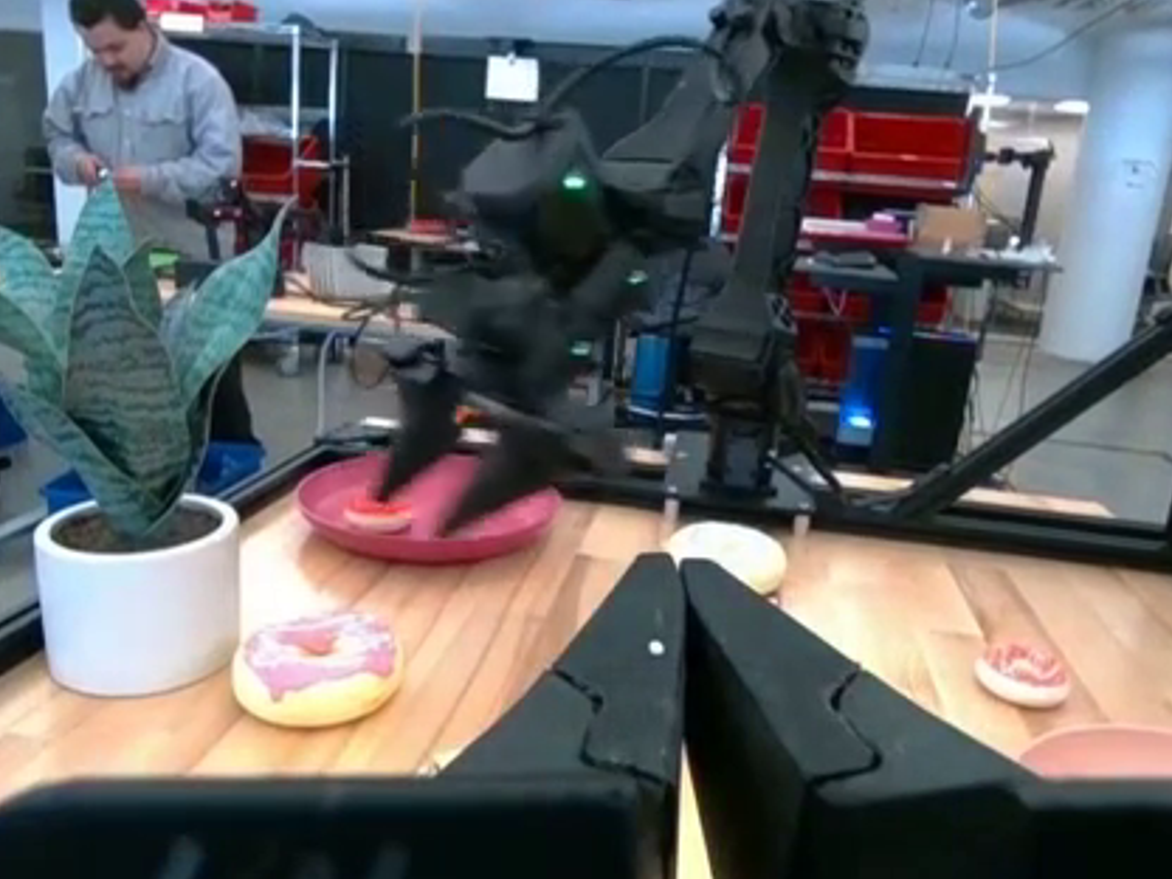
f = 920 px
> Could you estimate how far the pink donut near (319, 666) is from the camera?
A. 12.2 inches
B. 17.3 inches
B
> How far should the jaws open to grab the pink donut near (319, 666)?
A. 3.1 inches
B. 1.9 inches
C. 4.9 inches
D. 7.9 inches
A
